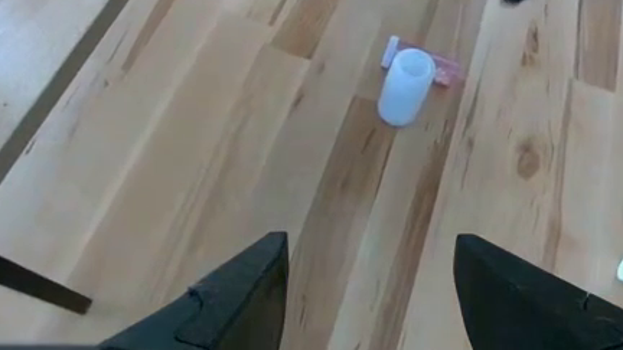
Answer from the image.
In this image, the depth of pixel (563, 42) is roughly 42.1 centimeters.
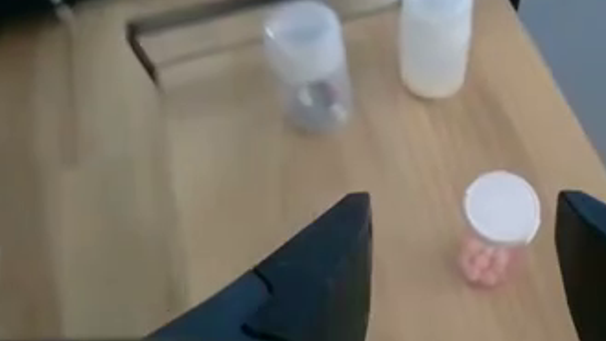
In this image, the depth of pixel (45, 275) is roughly 45.2 centimeters.
